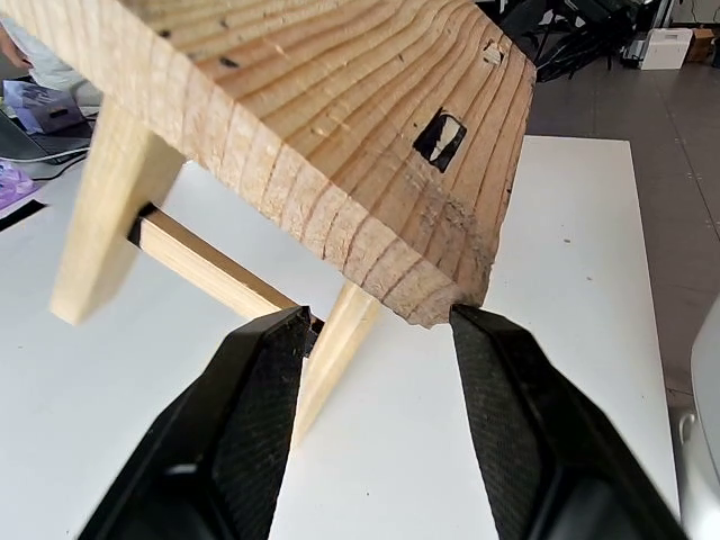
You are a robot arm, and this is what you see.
Which of the two, point (x=349, y=106) or point (x=494, y=144), is further from the camera? Answer: Point (x=494, y=144).
Estimate the distance from the camera to point (x=428, y=116). (in cm) Answer: 12.7 cm.
how far apart point (x=447, y=316) and point (x=478, y=93)
(in cm) Answer: 12.2 cm.
What's the distance to point (x=478, y=93) from the camera position? (in cm) Answer: 16.2 cm.
Not the pixel distance, the real one: how far is point (x=428, y=116) from point (x=349, y=106)? (in cm) Answer: 4.1 cm.
Guess how far point (x=447, y=316) is from the lens. (in cm) Answer: 10.1 cm.
How far is point (x=127, y=36) from where the picture was taken? (in cm) Answer: 7.1 cm.
Work out how far point (x=471, y=294) is from the camera's viewpoint. (in cm) Answer: 9.5 cm.
